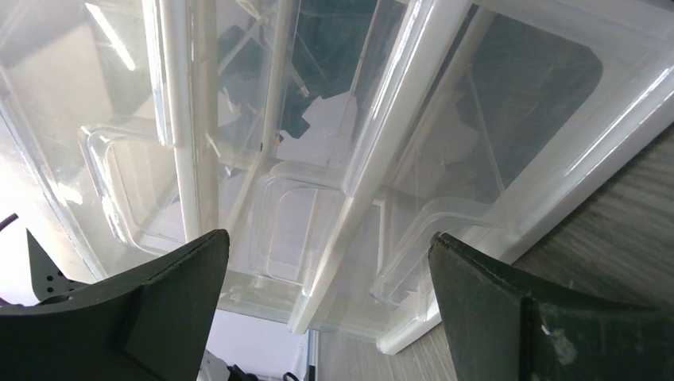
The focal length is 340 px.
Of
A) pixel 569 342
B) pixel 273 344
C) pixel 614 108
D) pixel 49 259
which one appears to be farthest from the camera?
pixel 273 344

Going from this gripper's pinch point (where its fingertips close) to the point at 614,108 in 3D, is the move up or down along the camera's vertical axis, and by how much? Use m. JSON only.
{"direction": "up", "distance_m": 0.047}

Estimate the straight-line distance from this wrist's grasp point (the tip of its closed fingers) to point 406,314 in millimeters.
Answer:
96

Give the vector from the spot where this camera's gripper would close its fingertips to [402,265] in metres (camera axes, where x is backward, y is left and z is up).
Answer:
(-0.040, -0.041, -0.021)

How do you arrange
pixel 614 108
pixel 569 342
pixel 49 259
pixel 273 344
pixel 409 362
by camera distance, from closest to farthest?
pixel 569 342
pixel 614 108
pixel 409 362
pixel 49 259
pixel 273 344

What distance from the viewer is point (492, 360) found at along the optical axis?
0.09 meters

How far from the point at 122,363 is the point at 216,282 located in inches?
2.35

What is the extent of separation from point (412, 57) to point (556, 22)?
0.212 ft

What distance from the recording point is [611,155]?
4.25 inches

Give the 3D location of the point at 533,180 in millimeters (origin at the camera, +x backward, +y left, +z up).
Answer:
(-140, -82, 6)

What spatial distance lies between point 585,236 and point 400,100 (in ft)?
0.26

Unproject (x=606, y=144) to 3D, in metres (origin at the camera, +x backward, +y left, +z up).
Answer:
(-0.111, -0.089, 0.017)

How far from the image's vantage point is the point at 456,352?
0.379 ft

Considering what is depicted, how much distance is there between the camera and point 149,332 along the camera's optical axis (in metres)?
0.09

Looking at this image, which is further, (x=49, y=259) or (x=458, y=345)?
(x=49, y=259)

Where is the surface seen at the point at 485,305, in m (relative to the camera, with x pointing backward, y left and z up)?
(-0.094, -0.042, -0.030)

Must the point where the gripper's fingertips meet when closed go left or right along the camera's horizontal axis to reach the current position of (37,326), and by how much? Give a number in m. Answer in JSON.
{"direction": "left", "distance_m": 0.043}

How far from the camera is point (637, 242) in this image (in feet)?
0.32

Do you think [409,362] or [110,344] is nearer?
[110,344]

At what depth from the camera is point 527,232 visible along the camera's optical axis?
0.440ft

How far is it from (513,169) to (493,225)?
2.6 cm

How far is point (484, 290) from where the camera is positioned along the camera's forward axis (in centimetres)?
9.4

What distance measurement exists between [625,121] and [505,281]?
0.226ft

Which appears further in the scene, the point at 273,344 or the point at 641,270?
the point at 273,344

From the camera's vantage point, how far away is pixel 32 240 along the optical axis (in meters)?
0.37

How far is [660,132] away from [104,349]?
0.15m

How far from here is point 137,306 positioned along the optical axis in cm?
8.0
